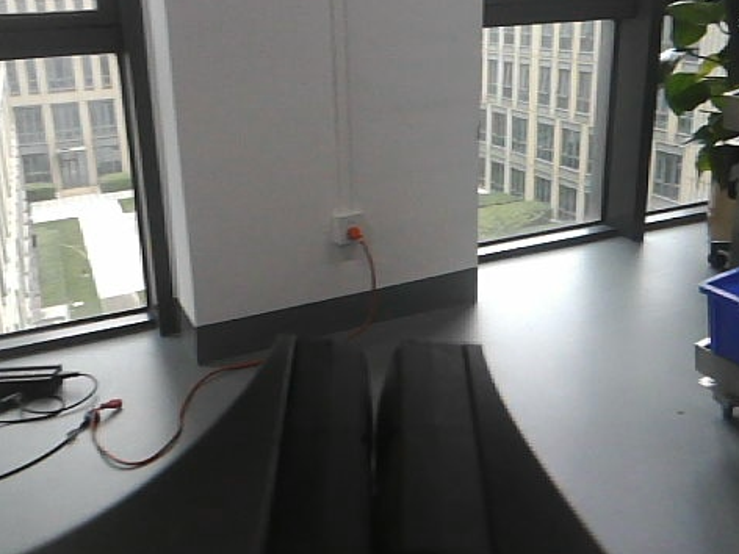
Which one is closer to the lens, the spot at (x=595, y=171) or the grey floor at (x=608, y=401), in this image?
the grey floor at (x=608, y=401)
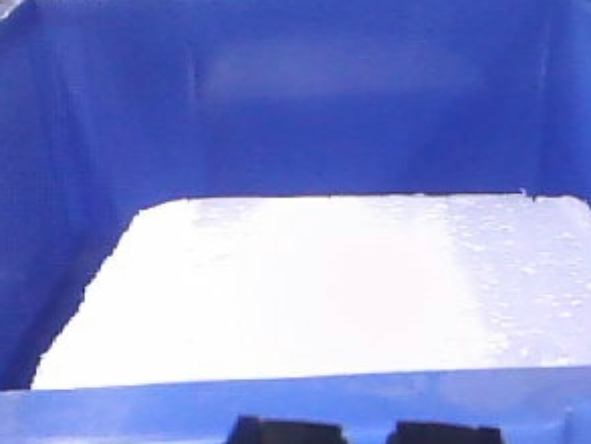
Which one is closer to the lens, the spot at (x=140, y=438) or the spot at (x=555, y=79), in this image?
the spot at (x=140, y=438)
